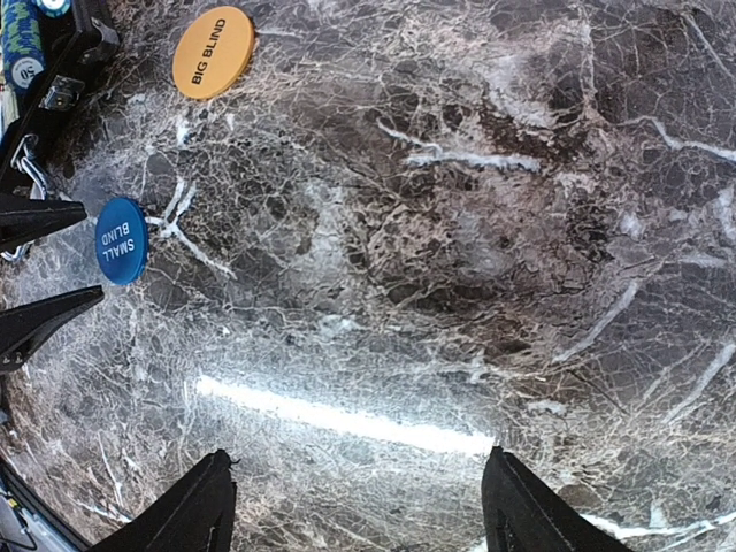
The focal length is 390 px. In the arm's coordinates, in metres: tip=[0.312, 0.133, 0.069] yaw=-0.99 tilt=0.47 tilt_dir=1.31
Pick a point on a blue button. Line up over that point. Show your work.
Blue button: pixel (121, 232)
Where the gripper would land: (408, 395)
Gap right in the image ≈ -0.156 m
Gap up in the image ≈ 0.067 m
Image right, in the arm's axes = (cos(yaw), sin(yaw)) = (cos(-0.99), sin(-0.99)) = (0.549, -0.836)
Image up, in the arm's axes = (-sin(yaw), cos(yaw)) = (0.836, 0.549)
Move = gap right × image right + gap up × image up = -0.156 × (0.549, -0.836) + 0.067 × (0.836, 0.549) = (-0.030, 0.167) m
New position = tip + move = (0.312, 0.133) + (-0.030, 0.167) = (0.282, 0.300) m
Distance to move = √((-0.030)² + 0.167²) = 0.170 m
Lined up to begin with (within 0.02 m)? 0.170 ≥ 0.02, so no
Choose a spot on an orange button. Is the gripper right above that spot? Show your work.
Orange button: pixel (213, 54)
Where the gripper would land: (408, 395)
Gap right in the image ≈ -0.089 m
Gap up in the image ≈ 0.151 m
Image right, in the arm's axes = (cos(yaw), sin(yaw)) = (cos(-0.99), sin(-0.99)) = (0.549, -0.836)
Image up, in the arm's axes = (-sin(yaw), cos(yaw)) = (0.836, 0.549)
Move = gap right × image right + gap up × image up = -0.089 × (0.549, -0.836) + 0.151 × (0.836, 0.549) = (0.077, 0.157) m
New position = tip + move = (0.312, 0.133) + (0.077, 0.157) = (0.389, 0.290) m
Distance to move = √(0.077² + 0.157²) = 0.175 m
Lined up (within 0.02 m)? 0.175 ≥ 0.02, so no
